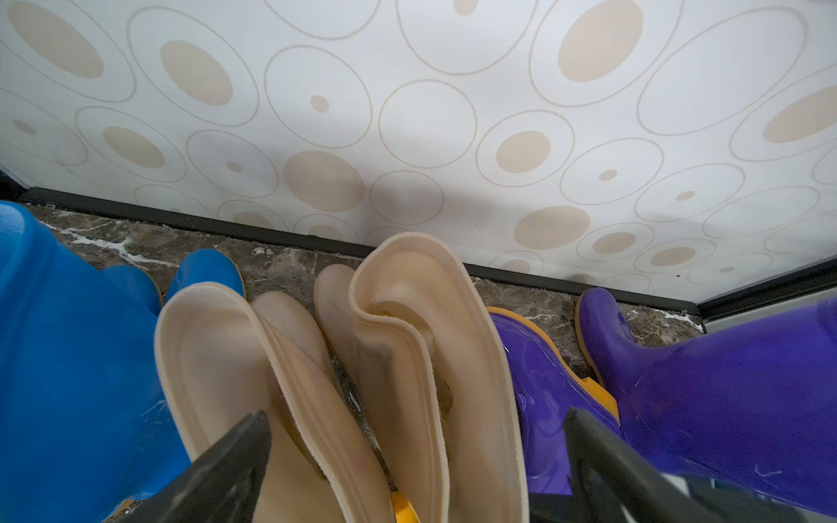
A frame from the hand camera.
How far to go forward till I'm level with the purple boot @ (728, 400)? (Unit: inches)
around 5.4 in
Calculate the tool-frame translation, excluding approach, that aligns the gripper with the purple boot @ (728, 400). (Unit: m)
0.310 m to the right, 0.158 m down
